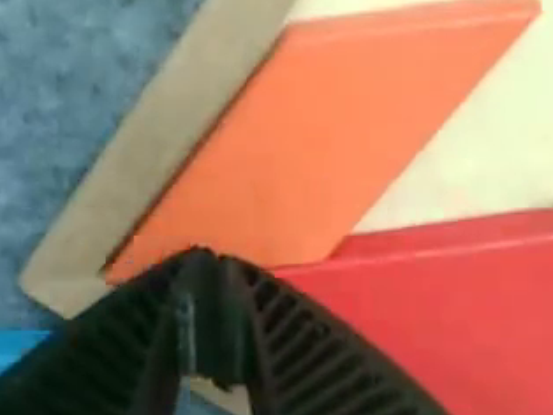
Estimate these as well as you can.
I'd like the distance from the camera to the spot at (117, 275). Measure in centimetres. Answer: Roughly 12.3 centimetres from the viewpoint.
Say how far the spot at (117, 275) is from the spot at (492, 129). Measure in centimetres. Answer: Roughly 6.1 centimetres in a straight line.
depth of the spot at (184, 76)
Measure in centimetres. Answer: Maybe 10.9 centimetres.
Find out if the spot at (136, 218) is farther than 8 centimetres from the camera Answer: Yes.
